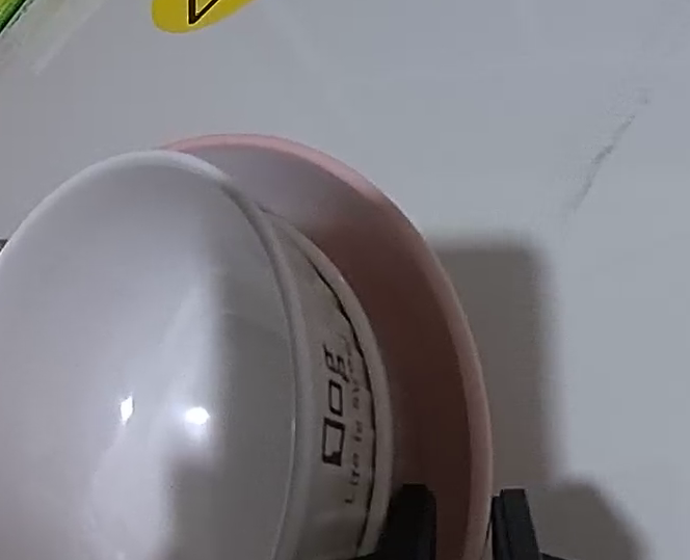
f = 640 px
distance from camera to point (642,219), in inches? 7.1 inches.
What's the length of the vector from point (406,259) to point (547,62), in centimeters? 13.0 centimeters.
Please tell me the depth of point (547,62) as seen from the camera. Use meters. 0.216 meters.
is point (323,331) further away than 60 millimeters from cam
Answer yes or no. Yes.
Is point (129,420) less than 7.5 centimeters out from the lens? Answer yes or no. No.
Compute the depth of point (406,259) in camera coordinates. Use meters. 0.129 meters.
